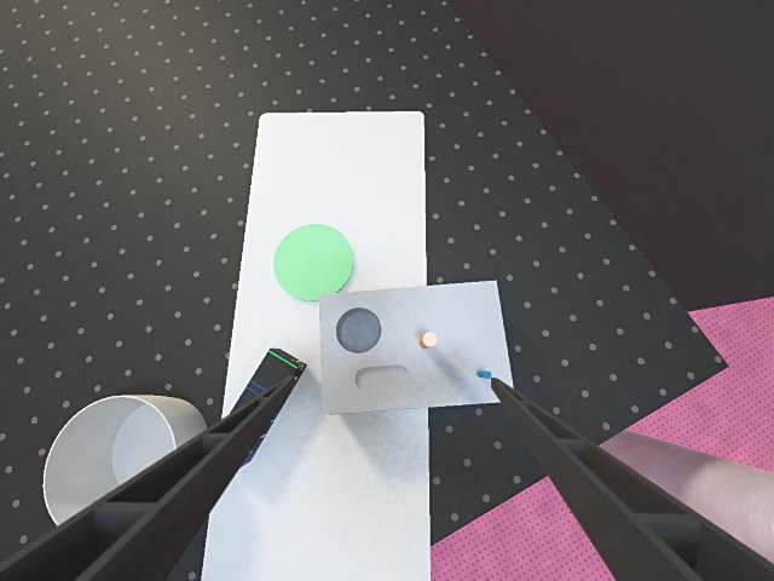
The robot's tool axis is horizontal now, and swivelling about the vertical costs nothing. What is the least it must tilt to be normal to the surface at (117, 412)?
9 deg
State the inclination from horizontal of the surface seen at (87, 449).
82 deg
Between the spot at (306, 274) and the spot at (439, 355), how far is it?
17 centimeters
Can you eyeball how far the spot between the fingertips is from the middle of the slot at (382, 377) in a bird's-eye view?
1 centimeter
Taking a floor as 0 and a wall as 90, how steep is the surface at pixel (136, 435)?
0 deg
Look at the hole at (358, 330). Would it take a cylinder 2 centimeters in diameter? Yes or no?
yes
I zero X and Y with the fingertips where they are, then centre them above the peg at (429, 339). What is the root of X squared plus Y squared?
4 centimeters
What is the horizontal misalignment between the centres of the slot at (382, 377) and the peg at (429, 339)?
5 centimeters
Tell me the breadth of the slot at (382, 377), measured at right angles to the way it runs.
2 centimeters
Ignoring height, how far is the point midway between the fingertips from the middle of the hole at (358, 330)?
5 centimeters
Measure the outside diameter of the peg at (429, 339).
1 centimeter
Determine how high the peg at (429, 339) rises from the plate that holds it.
5 centimeters
